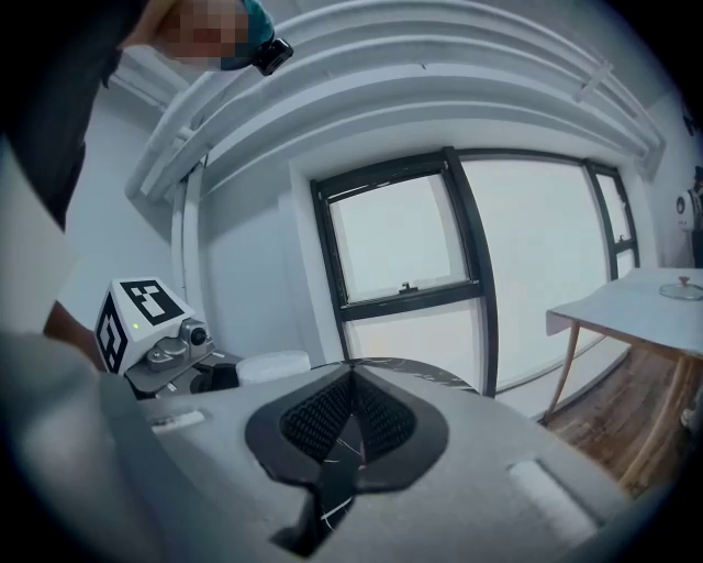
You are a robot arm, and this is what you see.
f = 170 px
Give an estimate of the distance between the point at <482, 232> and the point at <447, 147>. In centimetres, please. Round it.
57 centimetres
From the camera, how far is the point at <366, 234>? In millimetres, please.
1024 millimetres
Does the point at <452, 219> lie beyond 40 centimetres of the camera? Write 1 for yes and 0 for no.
1
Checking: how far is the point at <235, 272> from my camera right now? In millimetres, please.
846 millimetres
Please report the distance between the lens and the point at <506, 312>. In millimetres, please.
830 millimetres
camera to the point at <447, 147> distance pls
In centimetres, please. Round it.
78 centimetres
